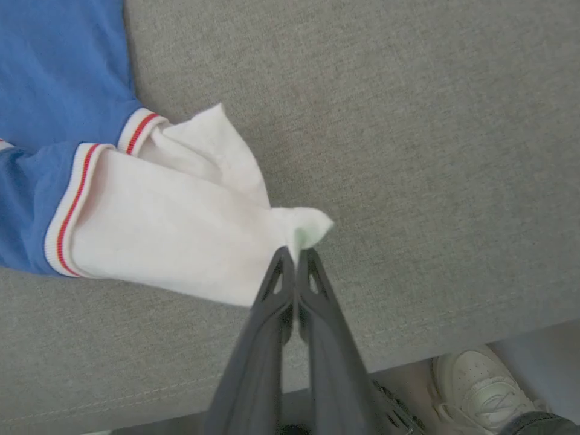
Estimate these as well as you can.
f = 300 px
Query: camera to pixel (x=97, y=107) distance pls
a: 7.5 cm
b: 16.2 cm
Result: b: 16.2 cm
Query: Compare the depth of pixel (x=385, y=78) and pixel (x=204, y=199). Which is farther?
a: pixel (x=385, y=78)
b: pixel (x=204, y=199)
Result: a: pixel (x=385, y=78)
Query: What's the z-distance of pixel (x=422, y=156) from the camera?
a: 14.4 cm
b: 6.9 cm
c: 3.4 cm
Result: a: 14.4 cm
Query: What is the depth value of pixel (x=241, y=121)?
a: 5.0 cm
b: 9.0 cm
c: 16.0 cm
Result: c: 16.0 cm
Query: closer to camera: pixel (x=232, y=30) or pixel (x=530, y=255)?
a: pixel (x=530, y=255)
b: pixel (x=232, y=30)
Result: a: pixel (x=530, y=255)
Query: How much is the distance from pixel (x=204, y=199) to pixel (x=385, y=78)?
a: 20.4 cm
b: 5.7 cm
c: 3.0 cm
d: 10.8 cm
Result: d: 10.8 cm
